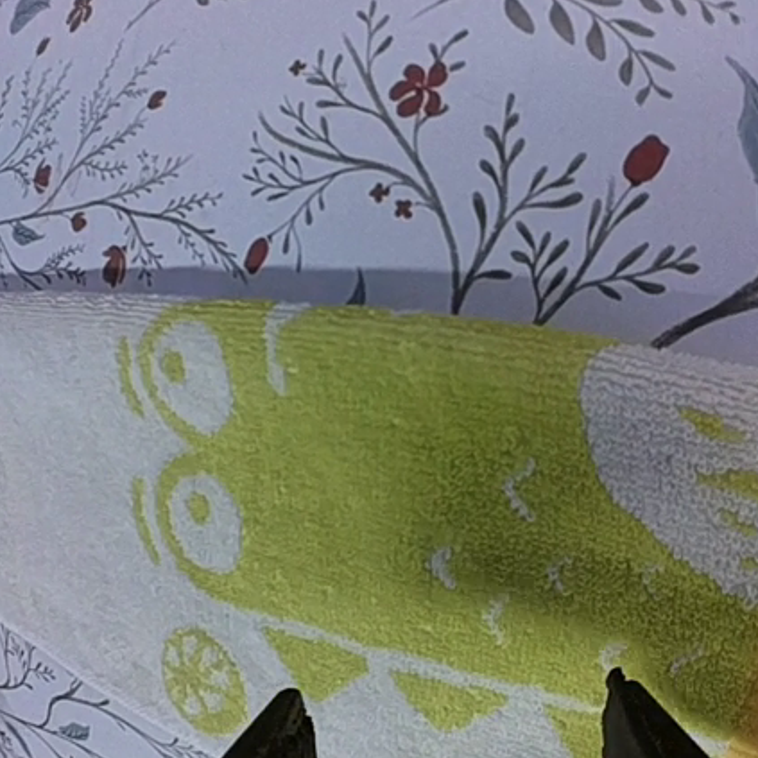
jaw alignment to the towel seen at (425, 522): Left 0.6 centimeters; up 1.9 centimeters.
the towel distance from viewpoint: 11.3 centimeters.
